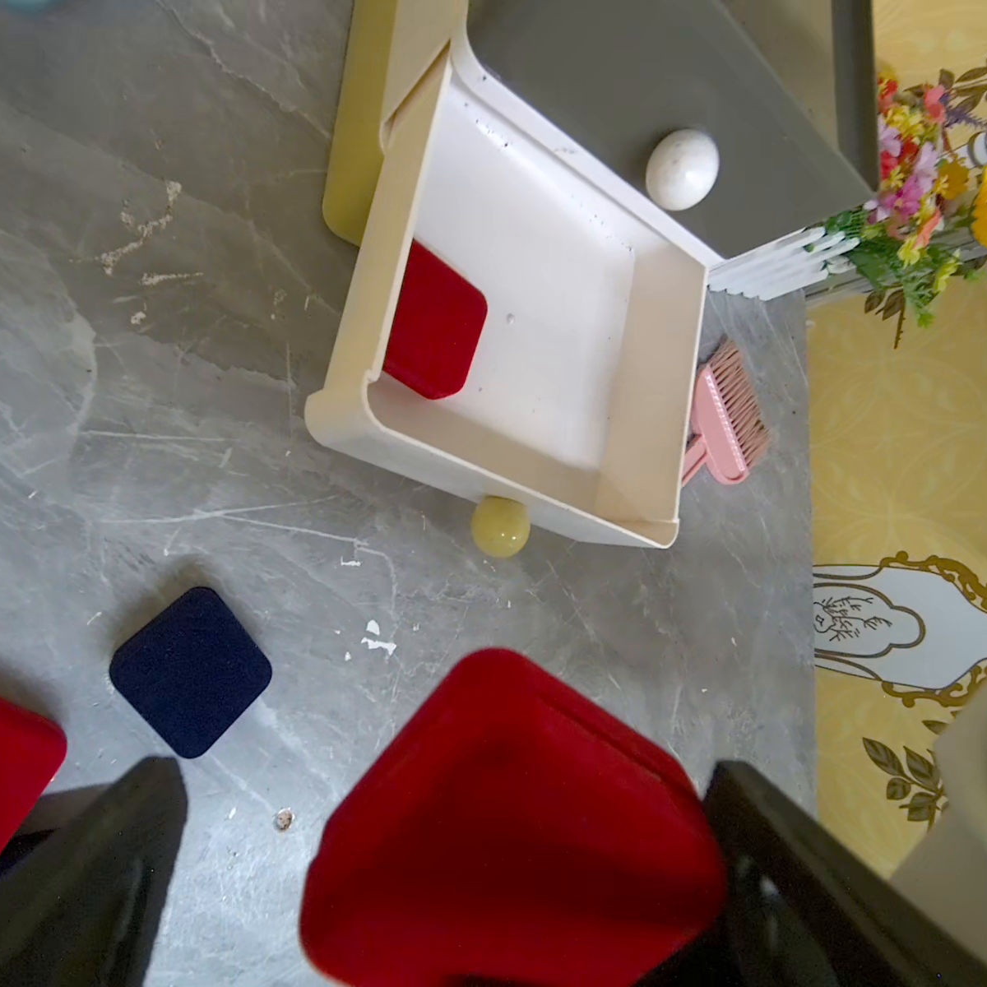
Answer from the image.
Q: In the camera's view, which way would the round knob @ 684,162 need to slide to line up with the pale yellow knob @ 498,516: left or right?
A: Left.
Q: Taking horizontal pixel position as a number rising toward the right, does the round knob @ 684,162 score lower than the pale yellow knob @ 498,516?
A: No.
